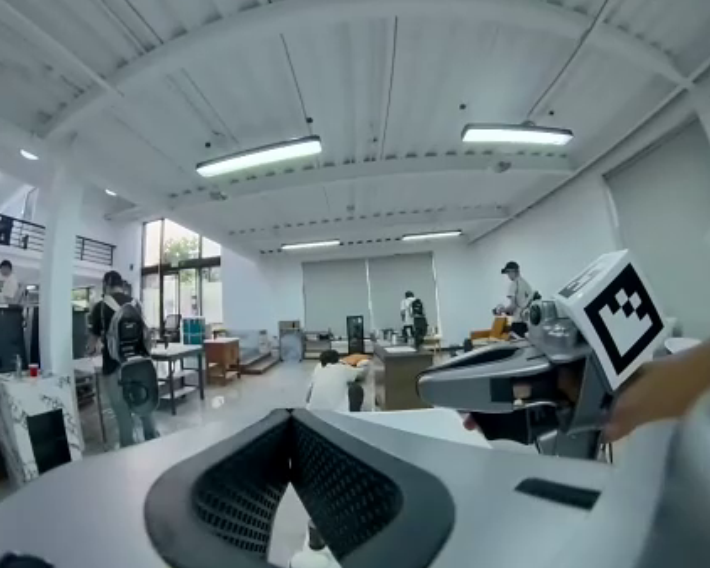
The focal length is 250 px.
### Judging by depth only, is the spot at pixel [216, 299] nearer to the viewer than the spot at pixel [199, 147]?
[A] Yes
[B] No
[B] No

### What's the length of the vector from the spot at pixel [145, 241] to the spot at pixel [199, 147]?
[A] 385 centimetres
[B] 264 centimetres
[A] 385 centimetres

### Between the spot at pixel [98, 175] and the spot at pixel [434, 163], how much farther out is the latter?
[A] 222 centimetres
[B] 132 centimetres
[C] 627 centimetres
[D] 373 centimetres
[B] 132 centimetres

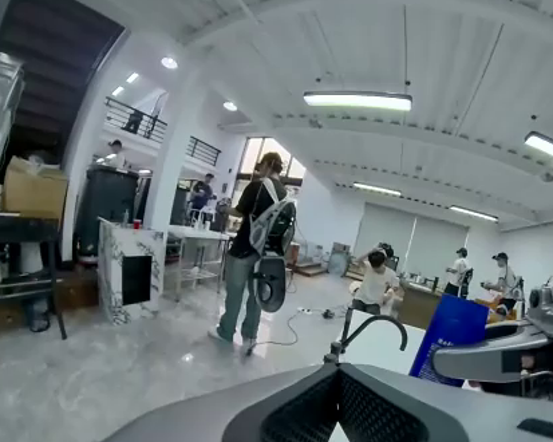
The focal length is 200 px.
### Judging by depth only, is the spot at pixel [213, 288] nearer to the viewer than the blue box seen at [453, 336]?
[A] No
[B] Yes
[A] No

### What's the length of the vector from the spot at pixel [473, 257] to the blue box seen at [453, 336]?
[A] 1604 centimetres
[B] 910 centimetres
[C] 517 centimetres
[C] 517 centimetres

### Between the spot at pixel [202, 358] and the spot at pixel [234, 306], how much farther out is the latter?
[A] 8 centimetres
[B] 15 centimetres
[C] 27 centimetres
[C] 27 centimetres

